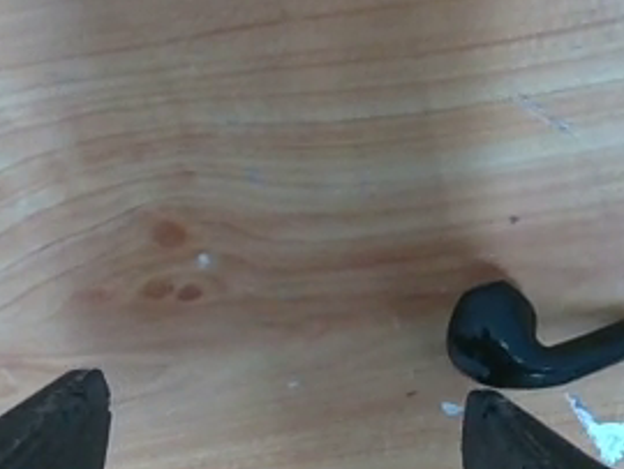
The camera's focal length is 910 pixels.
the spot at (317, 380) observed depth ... 6.3 inches
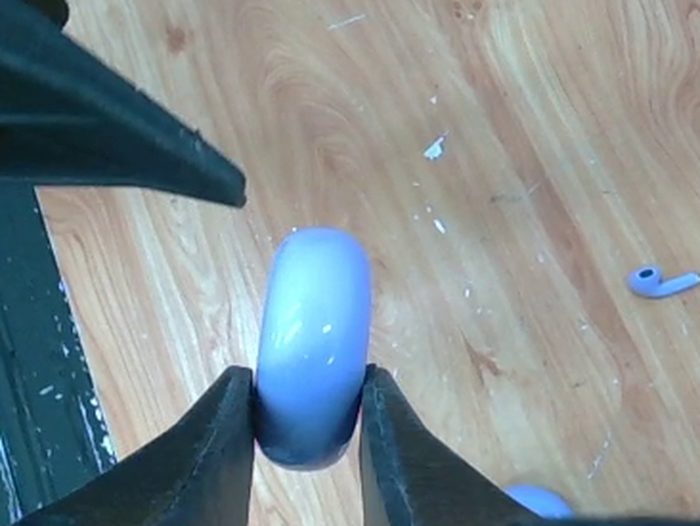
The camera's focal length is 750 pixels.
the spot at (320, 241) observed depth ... 5.6 inches
